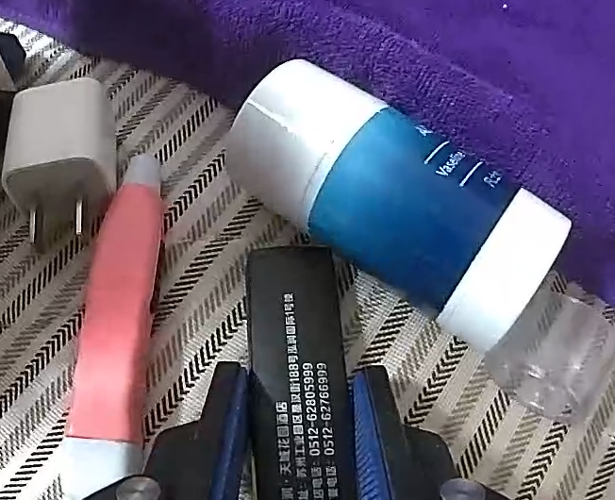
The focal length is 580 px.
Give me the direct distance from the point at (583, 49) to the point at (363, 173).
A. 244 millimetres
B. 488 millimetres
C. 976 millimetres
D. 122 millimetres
D. 122 millimetres
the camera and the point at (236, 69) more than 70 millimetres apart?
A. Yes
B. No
A. Yes
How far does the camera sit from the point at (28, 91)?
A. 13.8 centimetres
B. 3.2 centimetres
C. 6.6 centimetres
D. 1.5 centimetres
A. 13.8 centimetres
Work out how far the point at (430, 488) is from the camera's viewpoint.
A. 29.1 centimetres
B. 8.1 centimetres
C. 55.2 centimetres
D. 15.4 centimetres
B. 8.1 centimetres
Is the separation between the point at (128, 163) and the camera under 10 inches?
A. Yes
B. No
A. Yes
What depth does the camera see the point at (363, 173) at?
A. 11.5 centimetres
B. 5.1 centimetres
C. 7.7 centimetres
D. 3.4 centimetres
A. 11.5 centimetres
